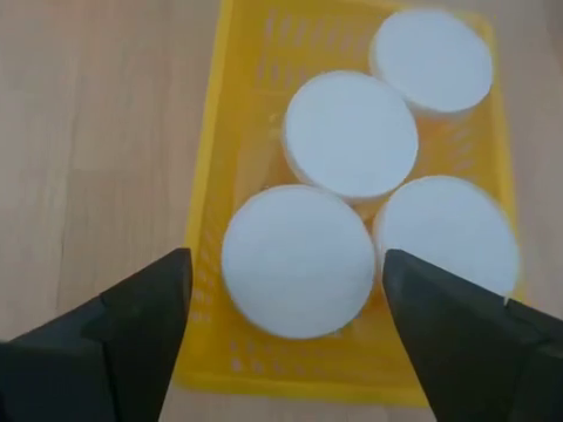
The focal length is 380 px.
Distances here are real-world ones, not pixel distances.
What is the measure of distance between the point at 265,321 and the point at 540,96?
22.5 centimetres

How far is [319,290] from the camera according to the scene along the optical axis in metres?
0.108

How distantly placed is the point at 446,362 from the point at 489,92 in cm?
10.8

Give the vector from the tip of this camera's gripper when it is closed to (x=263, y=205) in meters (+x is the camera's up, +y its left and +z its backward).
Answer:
(0.020, 0.007, -0.002)

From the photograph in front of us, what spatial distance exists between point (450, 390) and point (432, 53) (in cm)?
11.4

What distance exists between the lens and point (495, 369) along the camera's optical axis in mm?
67

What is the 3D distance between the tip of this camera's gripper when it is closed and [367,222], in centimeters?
3.6

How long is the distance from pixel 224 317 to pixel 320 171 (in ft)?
0.182

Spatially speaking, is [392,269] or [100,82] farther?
[100,82]

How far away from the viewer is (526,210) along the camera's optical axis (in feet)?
0.688

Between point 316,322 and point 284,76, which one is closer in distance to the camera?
point 316,322

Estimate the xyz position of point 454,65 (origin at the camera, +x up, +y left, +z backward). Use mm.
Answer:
(53, -62, -142)

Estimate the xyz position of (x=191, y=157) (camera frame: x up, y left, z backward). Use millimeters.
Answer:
(26, 43, -181)

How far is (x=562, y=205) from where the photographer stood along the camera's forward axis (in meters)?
0.215

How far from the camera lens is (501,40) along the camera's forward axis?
24.3 centimetres

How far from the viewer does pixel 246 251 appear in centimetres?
10.8

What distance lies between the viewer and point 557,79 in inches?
9.53

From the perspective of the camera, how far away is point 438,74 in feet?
0.458

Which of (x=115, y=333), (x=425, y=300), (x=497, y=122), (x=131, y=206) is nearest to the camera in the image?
(x=115, y=333)

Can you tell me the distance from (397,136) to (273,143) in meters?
0.074

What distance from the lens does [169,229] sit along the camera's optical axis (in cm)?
16.9

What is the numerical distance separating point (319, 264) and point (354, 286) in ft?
0.038

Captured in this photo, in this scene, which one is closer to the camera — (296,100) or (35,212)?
(296,100)

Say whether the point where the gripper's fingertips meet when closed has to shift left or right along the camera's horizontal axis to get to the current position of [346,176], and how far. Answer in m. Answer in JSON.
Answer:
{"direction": "right", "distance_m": 0.018}

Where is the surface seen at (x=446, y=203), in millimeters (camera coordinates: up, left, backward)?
(2, -52, -124)

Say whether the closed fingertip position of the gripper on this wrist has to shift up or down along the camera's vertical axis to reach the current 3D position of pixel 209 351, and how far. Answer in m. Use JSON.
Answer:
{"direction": "down", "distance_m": 0.024}

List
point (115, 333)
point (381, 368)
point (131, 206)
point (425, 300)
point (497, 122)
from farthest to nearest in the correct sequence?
point (131, 206)
point (497, 122)
point (381, 368)
point (425, 300)
point (115, 333)
